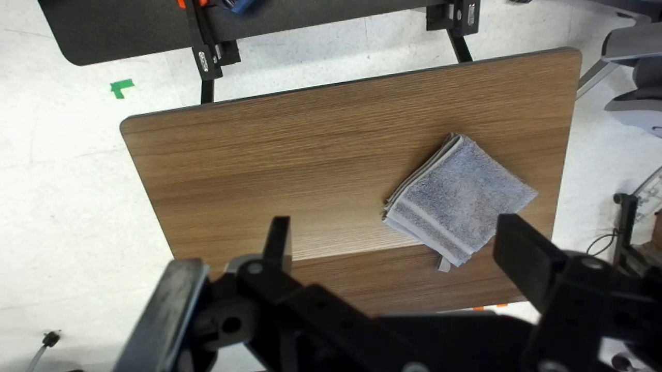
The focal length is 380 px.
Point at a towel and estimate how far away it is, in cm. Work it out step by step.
Pixel: (461, 197)
Edges: (418, 240), (496, 162)
Apparent size = √((496 − 418)² + (240 − 162)²) = 110 px
Actual size ≈ 17.2 cm
Depth = focal length × actual size / apparent size = 380 × 17.2 / 110 = 59.4 cm
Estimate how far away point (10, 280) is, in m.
1.593
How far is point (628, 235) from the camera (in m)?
1.483
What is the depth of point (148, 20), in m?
0.480
